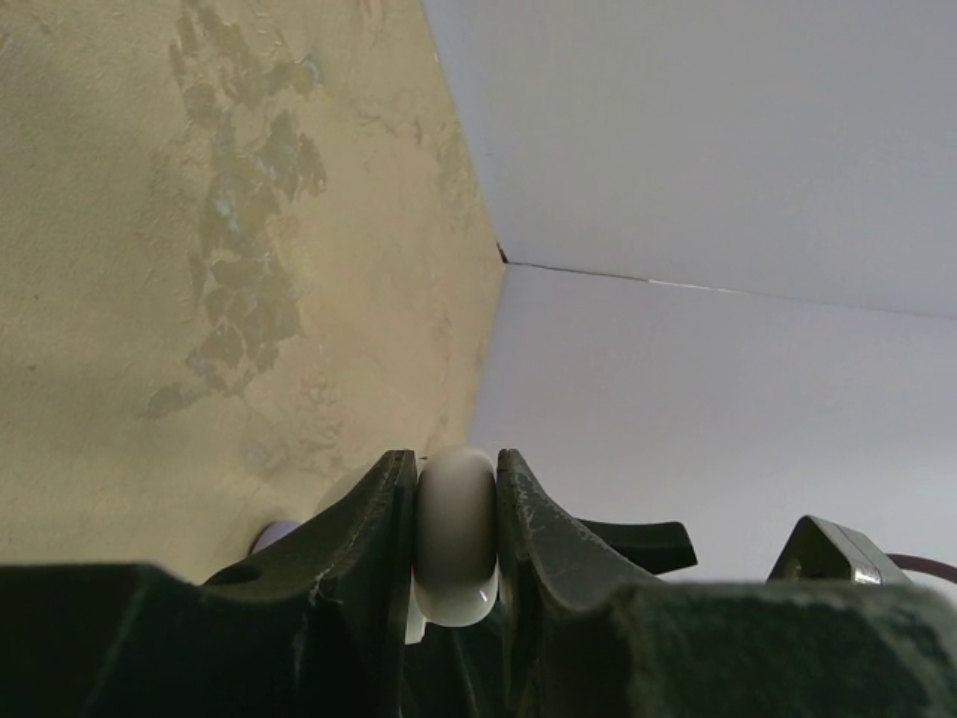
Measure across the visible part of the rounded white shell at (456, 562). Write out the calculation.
Physical size ≈ 3.8 cm
Endpoints: (456, 448), (456, 626)
Apparent size = 626 − 448 = 178 px
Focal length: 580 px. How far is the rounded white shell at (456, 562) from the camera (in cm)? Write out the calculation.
Distance = focal length × physical size / apparent size = 580 × 3.8 / 178 = 12.4 cm
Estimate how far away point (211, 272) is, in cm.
26.0
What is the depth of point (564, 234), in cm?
78.1
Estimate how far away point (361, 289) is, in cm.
41.0
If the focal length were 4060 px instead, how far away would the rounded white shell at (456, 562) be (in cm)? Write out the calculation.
Distance = focal length × physical size / apparent size = 4060 × 3.8 / 178 = 86.7 cm
